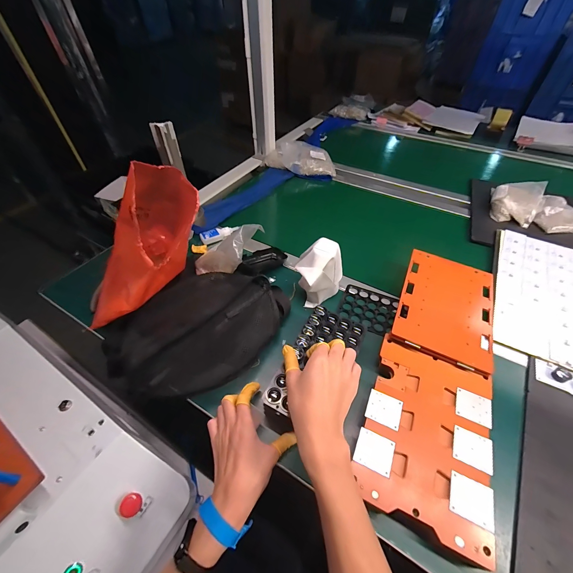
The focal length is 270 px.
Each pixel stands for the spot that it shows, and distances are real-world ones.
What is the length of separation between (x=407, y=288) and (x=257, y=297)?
29.2 cm

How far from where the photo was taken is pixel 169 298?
0.514 metres

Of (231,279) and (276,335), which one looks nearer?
(276,335)

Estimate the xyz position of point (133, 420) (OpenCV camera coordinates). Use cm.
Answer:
(-35.2, 31.0, 62.4)

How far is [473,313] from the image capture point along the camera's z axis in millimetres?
491

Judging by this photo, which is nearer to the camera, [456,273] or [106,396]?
[456,273]

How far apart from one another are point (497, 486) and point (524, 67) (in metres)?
2.528

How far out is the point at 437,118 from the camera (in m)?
1.239

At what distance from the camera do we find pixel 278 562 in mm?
460

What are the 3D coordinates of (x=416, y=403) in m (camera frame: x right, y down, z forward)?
(0.194, 0.176, 0.407)

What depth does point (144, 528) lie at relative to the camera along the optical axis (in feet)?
1.364

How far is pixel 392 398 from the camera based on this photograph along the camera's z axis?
0.411 m

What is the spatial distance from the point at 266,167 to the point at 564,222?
900 mm

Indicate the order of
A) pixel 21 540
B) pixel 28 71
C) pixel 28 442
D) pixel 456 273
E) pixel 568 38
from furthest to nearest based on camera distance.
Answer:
pixel 568 38
pixel 28 71
pixel 456 273
pixel 28 442
pixel 21 540

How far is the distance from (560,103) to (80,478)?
2905 millimetres

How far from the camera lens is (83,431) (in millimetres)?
425

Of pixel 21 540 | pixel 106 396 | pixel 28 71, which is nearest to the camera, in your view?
pixel 21 540

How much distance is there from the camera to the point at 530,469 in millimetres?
372

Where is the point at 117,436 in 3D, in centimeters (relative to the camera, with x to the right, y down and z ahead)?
(-26.4, 23.3, 42.2)

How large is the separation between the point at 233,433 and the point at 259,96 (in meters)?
1.008

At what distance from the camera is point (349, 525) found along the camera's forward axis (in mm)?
273

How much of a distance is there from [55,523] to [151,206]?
0.491m

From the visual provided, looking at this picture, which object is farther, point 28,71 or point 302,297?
point 28,71
